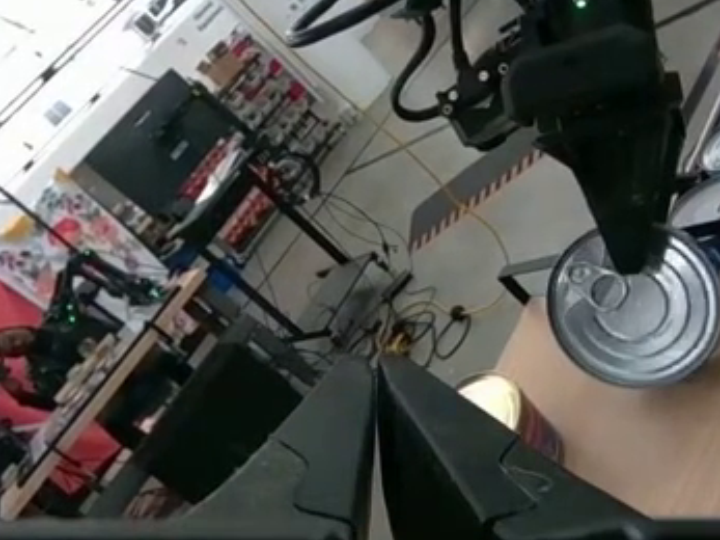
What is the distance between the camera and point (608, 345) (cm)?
36.5 cm
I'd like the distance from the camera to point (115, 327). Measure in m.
3.193 m
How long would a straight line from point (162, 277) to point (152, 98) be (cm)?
86.2 cm
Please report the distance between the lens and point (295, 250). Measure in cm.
463.0 cm
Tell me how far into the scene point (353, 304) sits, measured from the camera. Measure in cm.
350.2 cm
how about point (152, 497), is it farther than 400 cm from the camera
Nope
